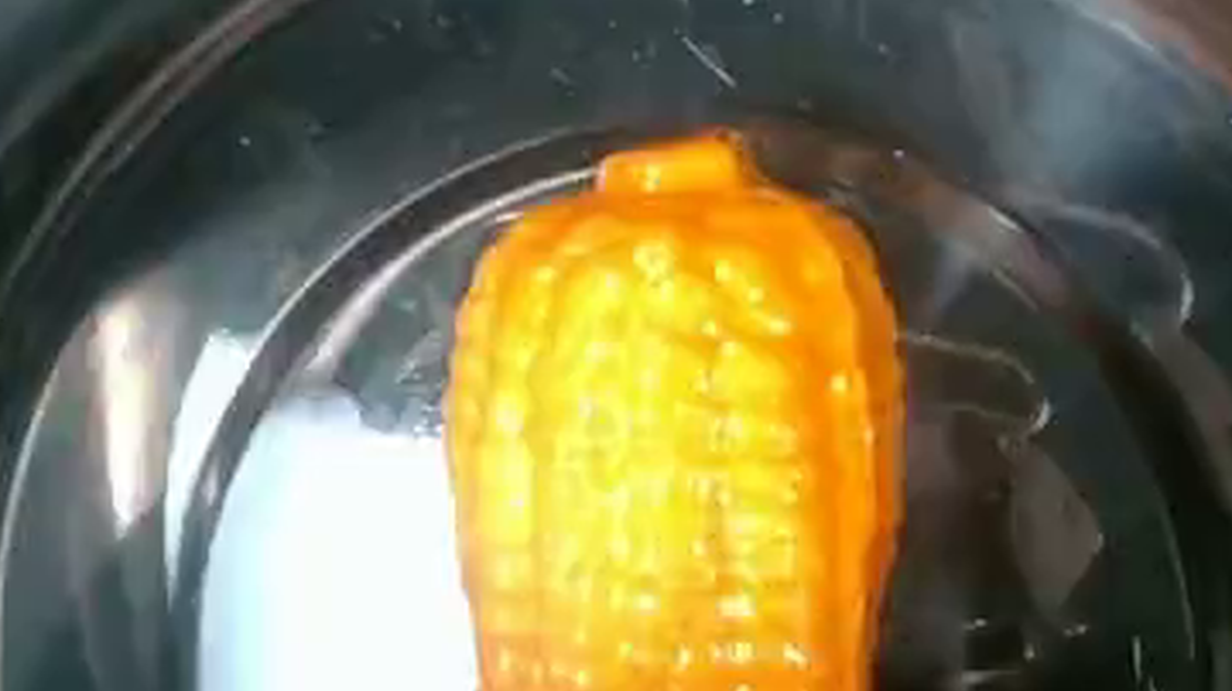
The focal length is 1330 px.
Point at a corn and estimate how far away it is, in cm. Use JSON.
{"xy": [675, 371], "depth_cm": 11.4}
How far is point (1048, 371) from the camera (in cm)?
16.5
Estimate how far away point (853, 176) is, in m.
0.168
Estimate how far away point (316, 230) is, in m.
0.178
